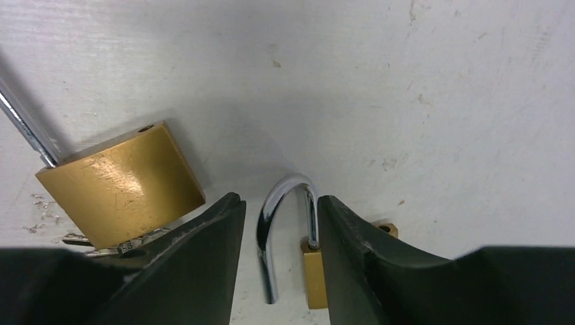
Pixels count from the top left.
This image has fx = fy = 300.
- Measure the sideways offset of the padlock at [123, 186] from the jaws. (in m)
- left: 0.069 m
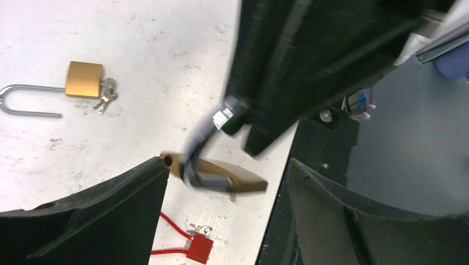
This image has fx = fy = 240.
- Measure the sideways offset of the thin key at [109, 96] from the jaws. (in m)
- left: 0.195 m
